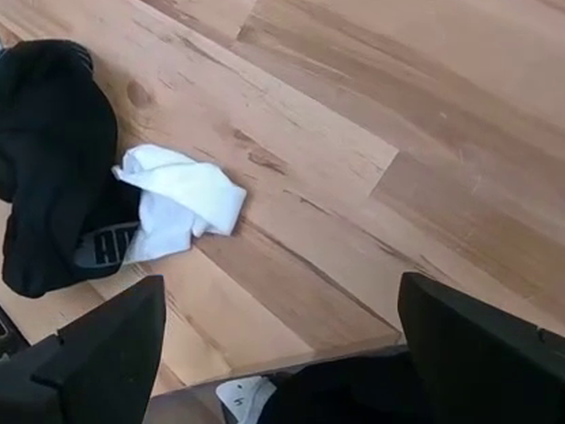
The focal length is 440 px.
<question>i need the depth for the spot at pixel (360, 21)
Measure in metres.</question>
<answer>0.285 metres.</answer>
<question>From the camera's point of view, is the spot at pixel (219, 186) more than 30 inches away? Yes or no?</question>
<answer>No.</answer>
